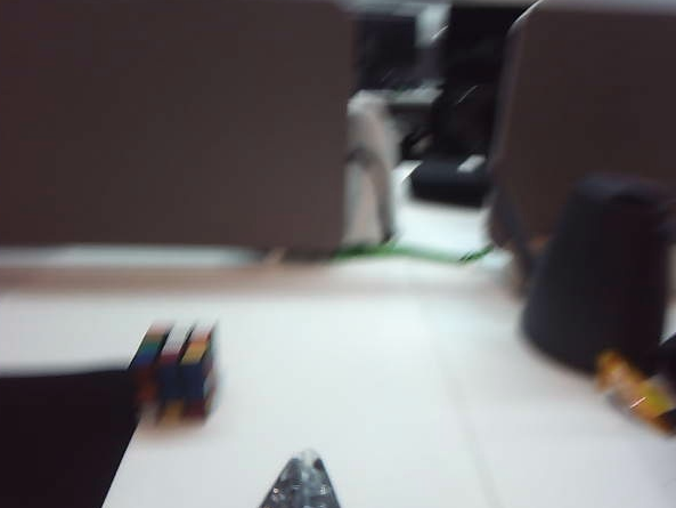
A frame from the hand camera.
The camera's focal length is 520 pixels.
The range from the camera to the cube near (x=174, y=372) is 42.2 cm.
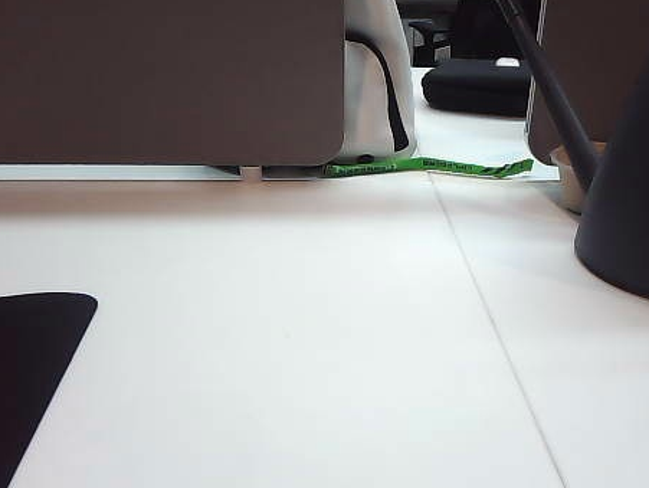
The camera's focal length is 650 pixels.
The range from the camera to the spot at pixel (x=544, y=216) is 63.3 cm.
